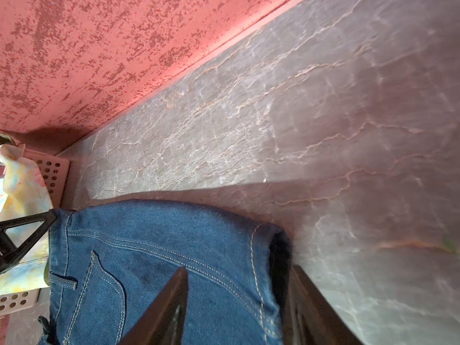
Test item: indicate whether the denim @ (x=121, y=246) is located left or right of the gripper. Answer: Left.
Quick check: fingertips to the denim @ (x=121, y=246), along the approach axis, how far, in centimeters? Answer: 12.2cm.
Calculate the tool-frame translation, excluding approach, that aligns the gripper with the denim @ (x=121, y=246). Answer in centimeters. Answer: Left: 14.7cm, then down: 11.2cm.
